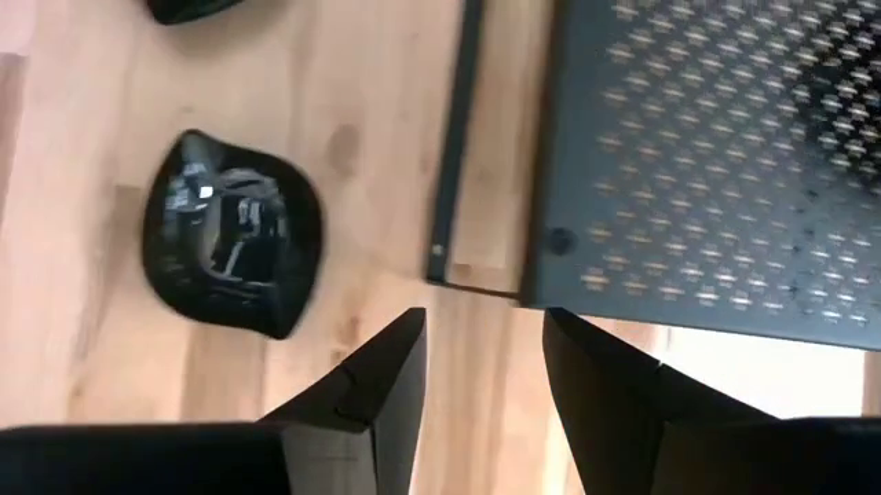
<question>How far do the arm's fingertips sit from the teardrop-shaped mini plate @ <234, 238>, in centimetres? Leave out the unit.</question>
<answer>15.5</answer>
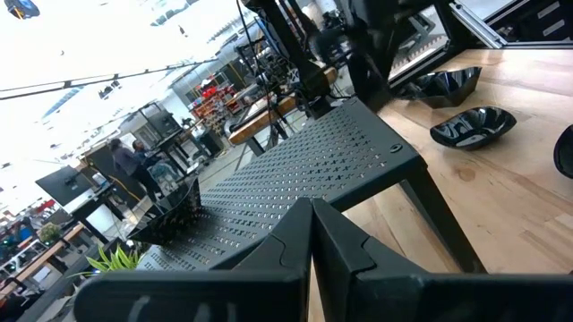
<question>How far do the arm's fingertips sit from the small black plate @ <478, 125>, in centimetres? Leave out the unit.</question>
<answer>36.1</answer>
